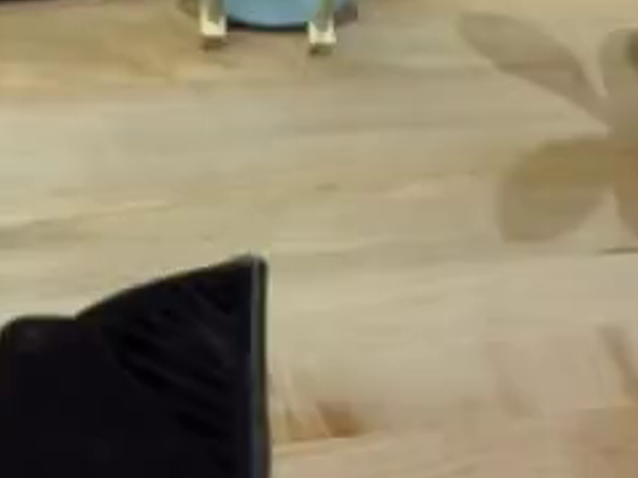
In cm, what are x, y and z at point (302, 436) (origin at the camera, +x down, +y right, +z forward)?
(10.1, -0.9, 50.5)

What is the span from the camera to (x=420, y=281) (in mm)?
556

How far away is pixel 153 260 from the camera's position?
0.535 m

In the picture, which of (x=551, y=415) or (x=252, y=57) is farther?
(x=252, y=57)

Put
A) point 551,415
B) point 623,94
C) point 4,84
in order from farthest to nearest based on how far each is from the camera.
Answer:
point 623,94 → point 4,84 → point 551,415

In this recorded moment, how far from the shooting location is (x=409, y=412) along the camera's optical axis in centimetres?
52.0

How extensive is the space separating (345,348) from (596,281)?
0.156 meters

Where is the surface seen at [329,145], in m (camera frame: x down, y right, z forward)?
(-0.057, 0.006, 0.586)

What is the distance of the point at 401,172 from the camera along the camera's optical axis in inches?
23.05

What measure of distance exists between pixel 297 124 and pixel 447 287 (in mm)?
133

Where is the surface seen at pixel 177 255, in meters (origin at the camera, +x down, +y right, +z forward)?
(0.009, -0.079, 0.538)

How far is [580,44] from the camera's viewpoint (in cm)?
65.2

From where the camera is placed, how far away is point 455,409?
0.525 m

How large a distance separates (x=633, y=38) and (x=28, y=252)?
420 millimetres

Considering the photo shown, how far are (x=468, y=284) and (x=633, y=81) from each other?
0.196 metres

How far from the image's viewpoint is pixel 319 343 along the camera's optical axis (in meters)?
0.530

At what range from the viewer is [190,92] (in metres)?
0.588

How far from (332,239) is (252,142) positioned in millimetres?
77

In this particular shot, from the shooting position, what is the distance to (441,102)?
614 mm

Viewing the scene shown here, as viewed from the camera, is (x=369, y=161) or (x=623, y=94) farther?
(x=623, y=94)

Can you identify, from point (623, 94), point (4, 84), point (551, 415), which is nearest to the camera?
point (551, 415)

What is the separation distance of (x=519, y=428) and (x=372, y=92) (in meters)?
0.221
